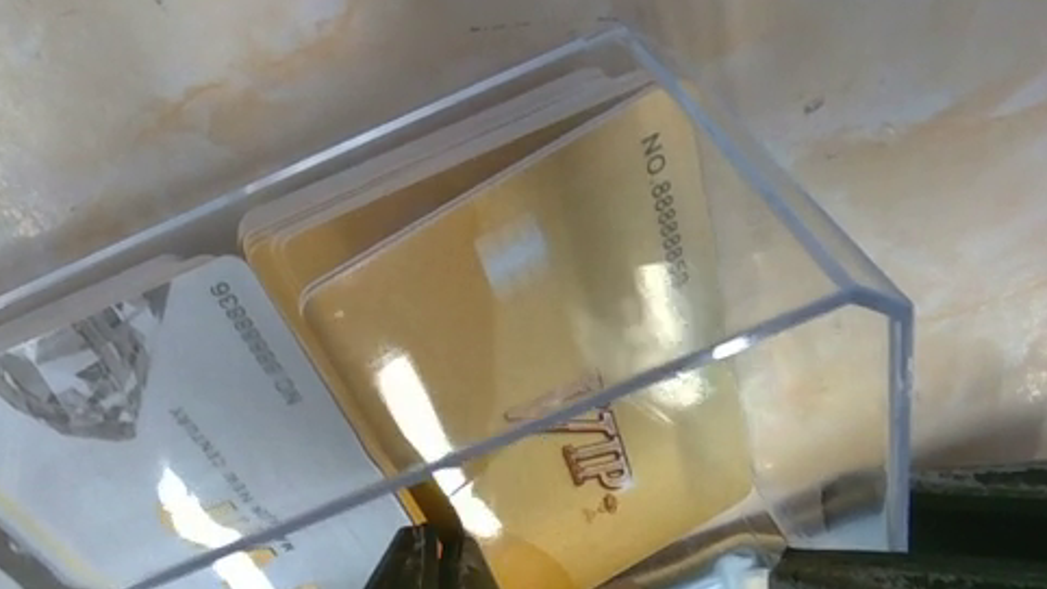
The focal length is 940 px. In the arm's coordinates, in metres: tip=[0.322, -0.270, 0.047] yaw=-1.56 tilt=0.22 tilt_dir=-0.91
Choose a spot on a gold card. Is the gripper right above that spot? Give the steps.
Gold card: at (539, 294)
Spot straight below the gripper: (408, 433)
Error right in the image ≈ 0.016 m
Error up in the image ≈ 0.041 m
Image right, in the arm's axes = (cos(yaw), sin(yaw)) = (cos(-1.56), sin(-1.56)) = (0.011, -1.000)
Image up, in the arm's axes = (-sin(yaw), cos(yaw)) = (1.000, 0.011)
Move = error right × image right + error up × image up = 0.016 × (0.011, -1.000) + 0.041 × (1.000, 0.011) = (0.041, -0.016) m
Target = tip + move = (0.322, -0.270) + (0.041, -0.016) = (0.363, -0.286) m
Length of the move = √(0.041² + (-0.016)²) = 0.044 m
Lined up (within 0.02 m)? 0.044 ≥ 0.02, so no
